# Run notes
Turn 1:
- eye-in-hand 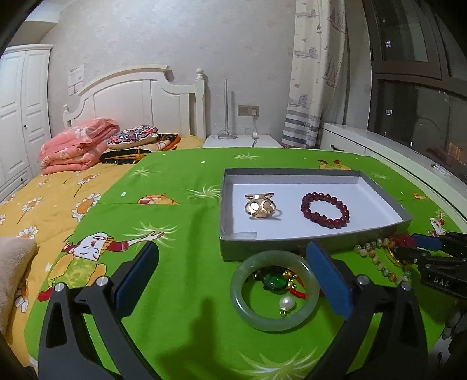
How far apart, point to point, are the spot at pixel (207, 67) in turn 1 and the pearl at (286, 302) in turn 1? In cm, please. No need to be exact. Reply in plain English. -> My estimate is 150 centimeters.
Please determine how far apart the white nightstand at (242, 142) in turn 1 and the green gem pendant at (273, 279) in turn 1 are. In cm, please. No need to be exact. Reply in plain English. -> Best guess: 114 centimeters.
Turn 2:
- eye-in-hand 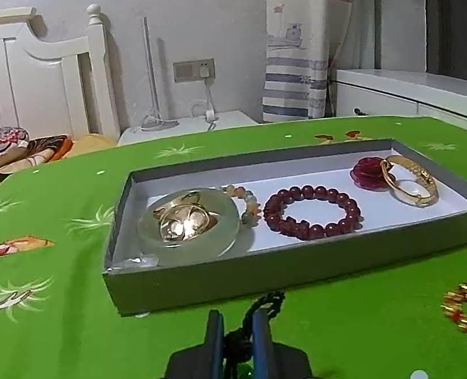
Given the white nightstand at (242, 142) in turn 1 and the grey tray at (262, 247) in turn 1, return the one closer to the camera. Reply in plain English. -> The grey tray is closest.
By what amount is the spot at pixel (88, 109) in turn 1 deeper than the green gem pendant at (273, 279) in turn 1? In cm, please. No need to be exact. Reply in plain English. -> Close to 101 centimeters.
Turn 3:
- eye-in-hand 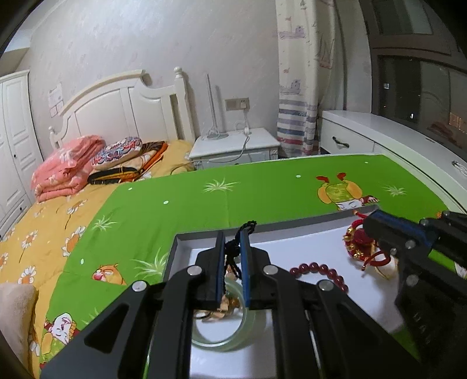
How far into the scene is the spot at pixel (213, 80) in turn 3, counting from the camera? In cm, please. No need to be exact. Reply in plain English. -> I'd estimate 110 centimeters.
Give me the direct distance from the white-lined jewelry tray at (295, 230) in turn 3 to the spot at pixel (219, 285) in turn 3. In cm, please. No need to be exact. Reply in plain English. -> Around 17 centimeters, point to point.
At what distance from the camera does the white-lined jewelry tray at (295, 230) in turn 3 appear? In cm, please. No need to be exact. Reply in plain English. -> I'd say 22 centimeters.
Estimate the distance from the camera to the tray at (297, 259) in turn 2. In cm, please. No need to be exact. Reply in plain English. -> The depth is 20 centimeters.
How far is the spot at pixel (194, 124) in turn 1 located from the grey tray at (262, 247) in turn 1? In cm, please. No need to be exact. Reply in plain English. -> I get 139 centimeters.
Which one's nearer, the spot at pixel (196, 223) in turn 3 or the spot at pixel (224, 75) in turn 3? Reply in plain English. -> The spot at pixel (196, 223) in turn 3 is the nearer one.
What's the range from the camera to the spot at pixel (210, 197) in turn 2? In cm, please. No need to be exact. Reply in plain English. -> Approximately 27 centimeters.
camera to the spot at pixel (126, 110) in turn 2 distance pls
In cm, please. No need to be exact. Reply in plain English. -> The depth is 145 centimeters.
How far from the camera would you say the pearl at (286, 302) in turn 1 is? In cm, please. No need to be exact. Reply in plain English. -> The pearl at (286, 302) in turn 1 sits about 13 centimeters away.
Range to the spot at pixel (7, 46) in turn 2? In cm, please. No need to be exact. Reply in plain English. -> Maybe 118 centimeters.
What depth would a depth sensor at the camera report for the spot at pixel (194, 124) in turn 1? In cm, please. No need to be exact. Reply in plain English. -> It's roughly 137 centimeters from the lens.
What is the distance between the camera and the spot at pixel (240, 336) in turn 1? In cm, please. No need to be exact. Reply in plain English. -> About 11 centimeters.
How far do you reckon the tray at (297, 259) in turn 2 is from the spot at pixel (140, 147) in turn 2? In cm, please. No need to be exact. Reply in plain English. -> About 41 centimeters.
